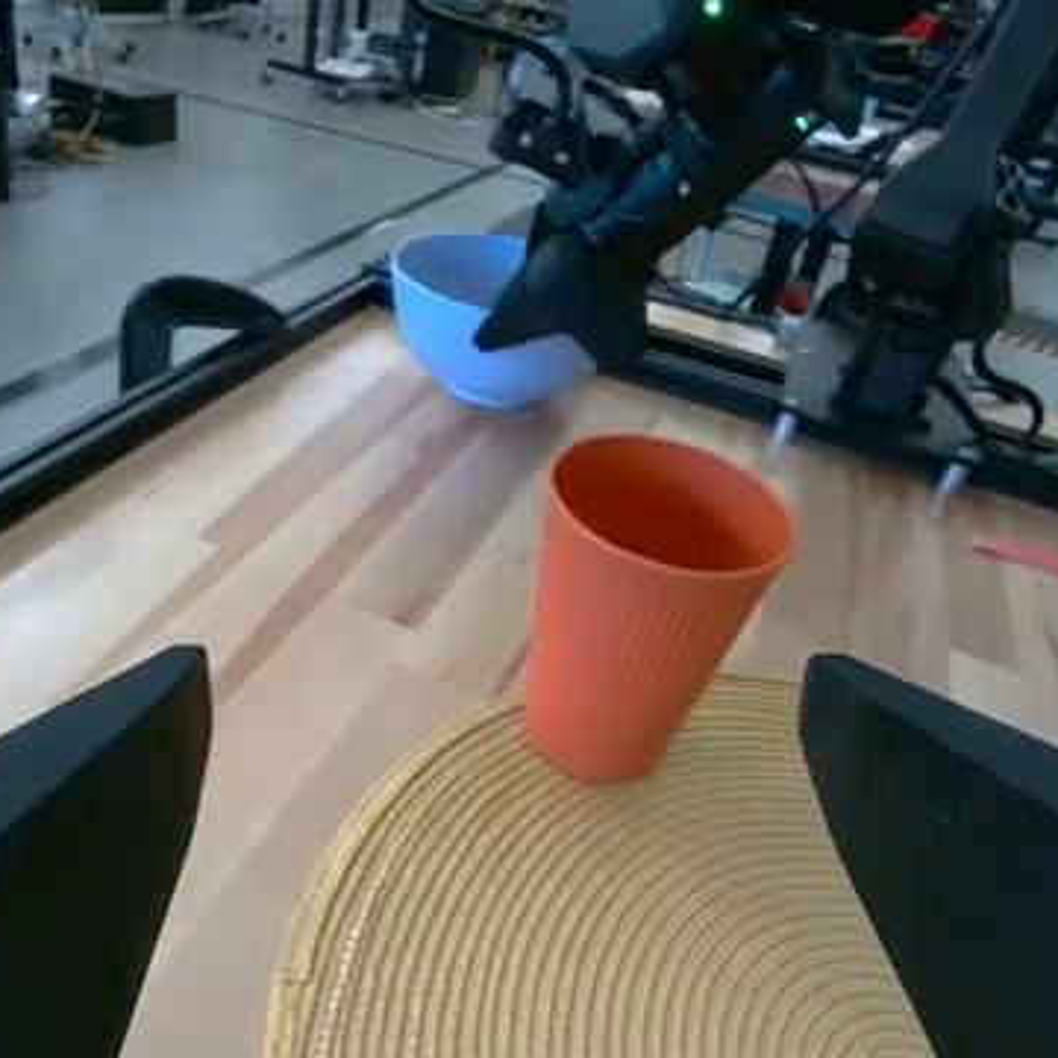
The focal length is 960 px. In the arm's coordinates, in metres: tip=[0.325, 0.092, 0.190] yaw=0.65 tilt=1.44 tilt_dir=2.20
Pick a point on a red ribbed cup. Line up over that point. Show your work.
Red ribbed cup: pixel (659, 601)
Going straight down, the gripper lands: below the image
Offset right in the image ~ 0.070 m
Offset up in the image ~ 0.165 m
Image right, in the arm's axes = (cos(yaw), sin(yaw)) = (cos(0.65), sin(0.65)) = (0.796, 0.605)
Image up, in the arm's axes = (-sin(yaw), cos(yaw)) = (-0.605, 0.796)
Move = offset right * image right + offset up * image up = 0.070 * (0.796, 0.605) + 0.165 * (-0.605, 0.796) = (-0.044, 0.174) m
New position = tip + move = (0.325, 0.092) + (-0.044, 0.174) = (0.281, 0.266) m
Distance to move = sqrt((-0.044)**2 + 0.174**2) = 0.179 m
Lined up already (within 0.02 m)? 0.179 >= 0.02, so no
